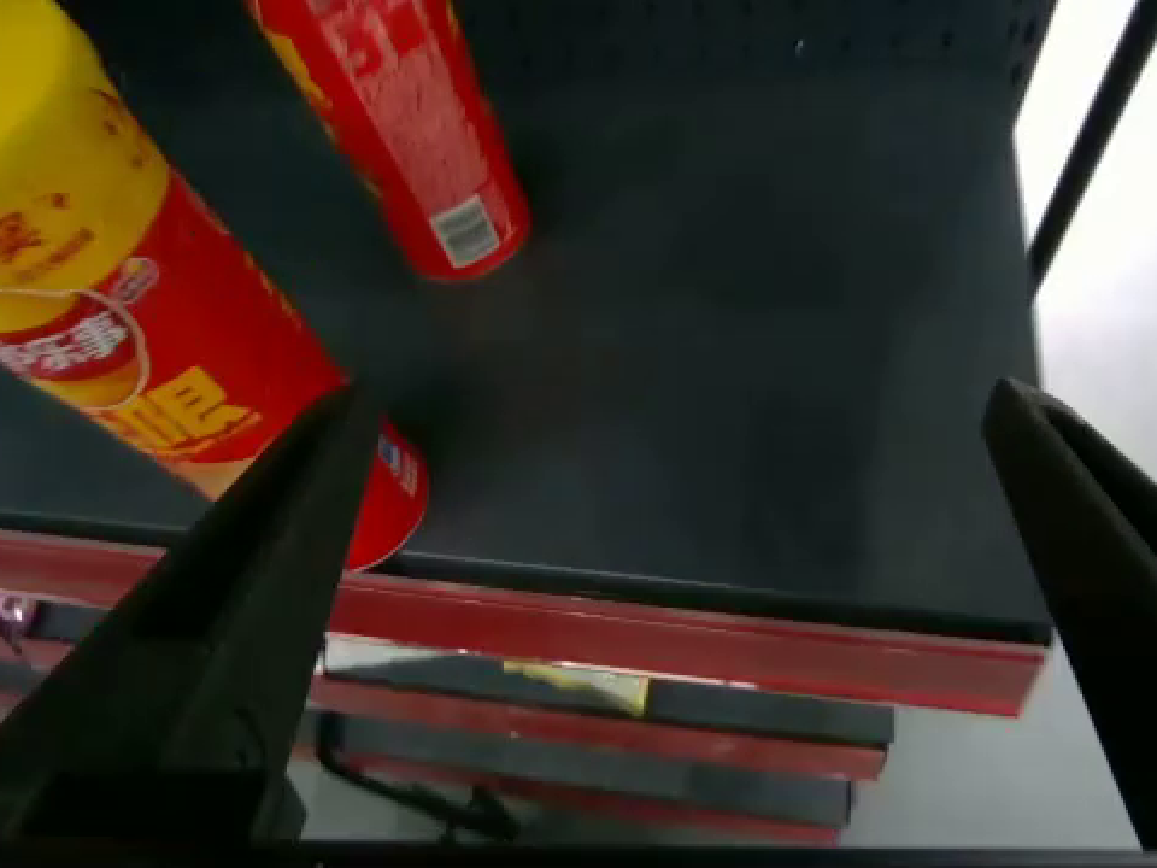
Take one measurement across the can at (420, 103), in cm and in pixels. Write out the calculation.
Physical size ~ 5.9 cm
Edges: (345, 152), (473, 70)
Size in pixels = sqrt((473 - 345)**2 + (152 - 70)**2) = 152 px
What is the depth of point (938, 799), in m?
1.076
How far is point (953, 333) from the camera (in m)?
0.323
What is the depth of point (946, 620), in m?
0.273
